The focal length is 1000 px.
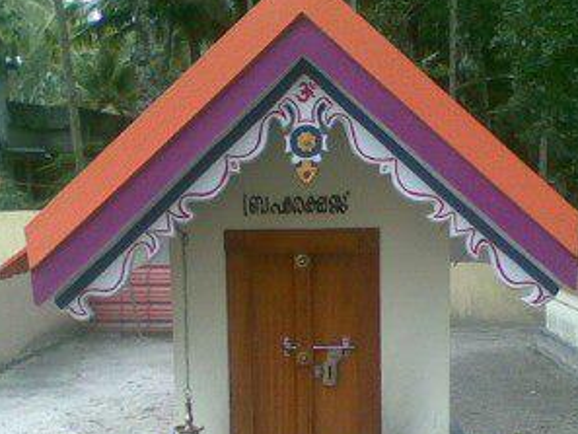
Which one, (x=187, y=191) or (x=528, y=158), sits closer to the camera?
(x=187, y=191)

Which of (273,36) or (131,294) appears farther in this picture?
(131,294)

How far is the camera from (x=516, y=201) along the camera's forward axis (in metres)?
3.99

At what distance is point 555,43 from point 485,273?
401cm

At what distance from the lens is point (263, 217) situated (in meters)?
4.76

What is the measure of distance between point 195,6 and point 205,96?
23754 millimetres

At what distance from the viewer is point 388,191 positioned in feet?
15.4

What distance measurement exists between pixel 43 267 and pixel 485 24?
67.2ft

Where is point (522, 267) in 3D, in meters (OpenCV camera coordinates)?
(0.98, 0.21, 4.13)

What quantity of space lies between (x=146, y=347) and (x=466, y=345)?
471 centimetres

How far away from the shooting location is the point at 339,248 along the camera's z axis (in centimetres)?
475

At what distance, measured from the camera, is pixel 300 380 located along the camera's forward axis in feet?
15.7

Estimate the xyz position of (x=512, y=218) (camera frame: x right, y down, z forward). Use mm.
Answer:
(905, 8, 4009)

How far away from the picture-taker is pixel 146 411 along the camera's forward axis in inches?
412

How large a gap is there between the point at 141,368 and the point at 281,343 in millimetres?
8560

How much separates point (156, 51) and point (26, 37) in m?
11.1

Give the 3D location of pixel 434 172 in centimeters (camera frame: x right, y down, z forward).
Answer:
(60, -18, 407)

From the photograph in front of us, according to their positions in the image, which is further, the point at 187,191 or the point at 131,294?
the point at 131,294

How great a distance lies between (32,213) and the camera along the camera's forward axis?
1907cm

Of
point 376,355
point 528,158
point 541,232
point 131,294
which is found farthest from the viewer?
point 528,158

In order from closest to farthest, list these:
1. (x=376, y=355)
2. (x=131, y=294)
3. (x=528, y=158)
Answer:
(x=376, y=355)
(x=131, y=294)
(x=528, y=158)

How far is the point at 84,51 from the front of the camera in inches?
1428

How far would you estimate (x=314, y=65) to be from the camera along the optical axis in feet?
13.4
